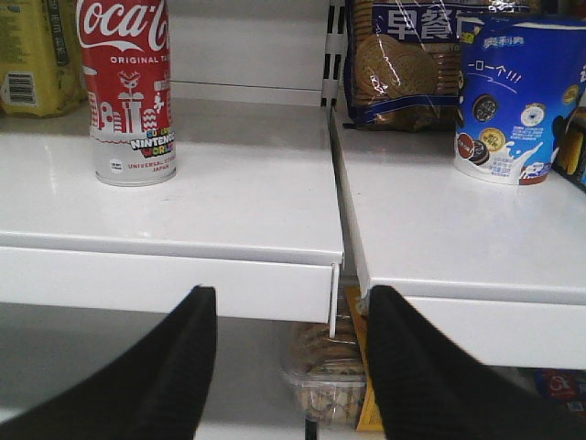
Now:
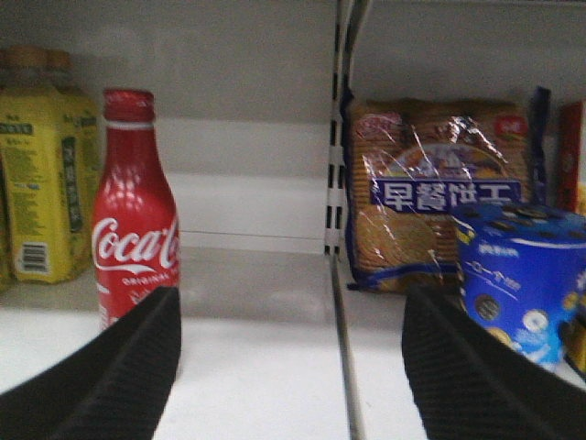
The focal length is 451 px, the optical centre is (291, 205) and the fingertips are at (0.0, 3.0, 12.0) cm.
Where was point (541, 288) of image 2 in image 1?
[543, 77]
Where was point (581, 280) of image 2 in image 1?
[585, 72]
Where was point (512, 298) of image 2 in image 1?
[512, 92]
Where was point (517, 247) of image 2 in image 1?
[524, 34]
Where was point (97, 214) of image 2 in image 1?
out of view
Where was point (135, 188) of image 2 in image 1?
out of view
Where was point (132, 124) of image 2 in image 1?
out of view
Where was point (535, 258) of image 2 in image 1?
[541, 43]
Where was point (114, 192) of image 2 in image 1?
out of view
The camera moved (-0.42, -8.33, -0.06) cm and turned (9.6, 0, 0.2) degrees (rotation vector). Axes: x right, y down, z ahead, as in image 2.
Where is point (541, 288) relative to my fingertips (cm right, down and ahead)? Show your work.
Match in image 1: (543, 77)
Lens distortion: small
Without the rotation = (543, 77) rotated by (-9.6, 0, -0.2) degrees = (535, 155)
Disparity in y = 155 - 288 = -133 px
Pixels from centre = 155 - 205 = -50 px
Depth = (focal length * move down - pixels from centre * move ahead) / disparity = (451 * (-8.33) - (-50) * (-0.06)) / (-133) = (-3756.83 - 3) / (-133) = -3759.83 / (-133) = 28.3 cm
Right of the camera = (x - centre x) * depth / focal length = (541 - 291) * 28.3 / 451 = 15.7 cm
Down from the camera = (y - centre y) * depth / focal length = (288 - 205) * 28.3 / 451 = 5.2 cm
Offset = (right, down, depth) - fingertips = (15.7, 5.2, 28.3) - (0.0, 3.0, 12.0) = (15.7, 2.2, 16.3) cm
Between the fingers? no
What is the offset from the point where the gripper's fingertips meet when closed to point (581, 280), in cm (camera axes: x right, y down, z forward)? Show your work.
Match in image 1: (585, 72)
Lens distortion: small
Without the rotation = (585, 72) rotated by (-9.6, 0, -0.2) degrees = (575, 150)
Disparity in y = 150 - 280 = -130 px
Pixels from centre = 150 - 205 = -55 px
Depth = (focal length * move down - pixels from centre * move ahead) / disparity = (451 * (-8.33) - (-55) * (-0.06)) / (-130) = (-3756.83 - 3.3) / (-130) = -3760.13 / (-130) = 28.9 cm
Right of the camera = (x - centre x) * depth / focal length = (581 - 291) * 28.9 / 451 = 18.6 cm
Down from the camera = (y - centre y) * depth / focal length = (280 - 205) * 28.9 / 451 = 4.8 cm
Offset = (right, down, depth) - fingertips = (18.6, 4.8, 28.9) - (0.0, 3.0, 12.0) = (18.6, 1.8, 16.9) cm
Between the fingers? no
